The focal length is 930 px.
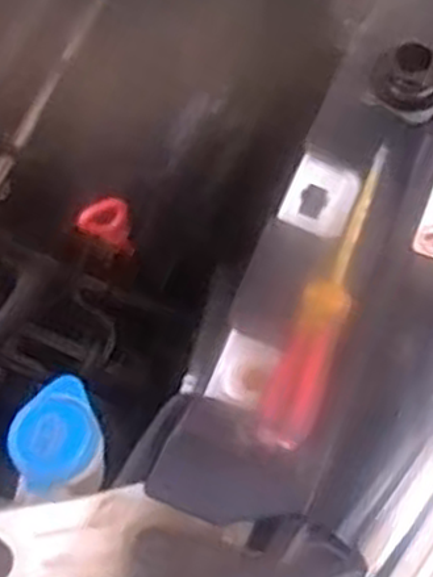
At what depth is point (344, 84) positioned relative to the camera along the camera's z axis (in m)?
0.65

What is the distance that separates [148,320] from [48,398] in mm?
355

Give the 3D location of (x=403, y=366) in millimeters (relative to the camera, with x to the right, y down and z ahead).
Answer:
(117, 49, 571)

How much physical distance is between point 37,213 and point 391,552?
0.45 metres

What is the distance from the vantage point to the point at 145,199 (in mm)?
891

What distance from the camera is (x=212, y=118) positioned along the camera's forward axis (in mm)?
892

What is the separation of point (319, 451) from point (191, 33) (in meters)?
0.48

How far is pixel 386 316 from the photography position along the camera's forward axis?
58.4cm

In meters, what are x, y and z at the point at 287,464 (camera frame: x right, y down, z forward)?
(0.043, 0.105, 0.551)

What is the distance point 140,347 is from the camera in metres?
0.92

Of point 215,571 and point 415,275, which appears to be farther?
point 415,275

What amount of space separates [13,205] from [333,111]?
325mm

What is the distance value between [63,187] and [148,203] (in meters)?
0.08

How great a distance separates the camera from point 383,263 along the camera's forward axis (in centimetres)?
59.6

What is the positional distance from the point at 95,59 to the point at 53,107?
2.42 inches

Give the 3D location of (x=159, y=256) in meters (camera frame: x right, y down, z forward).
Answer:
(-0.054, -0.030, 0.912)

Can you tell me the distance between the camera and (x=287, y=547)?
0.54m

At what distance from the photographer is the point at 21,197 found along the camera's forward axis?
84.2cm

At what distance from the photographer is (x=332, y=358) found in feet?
1.86
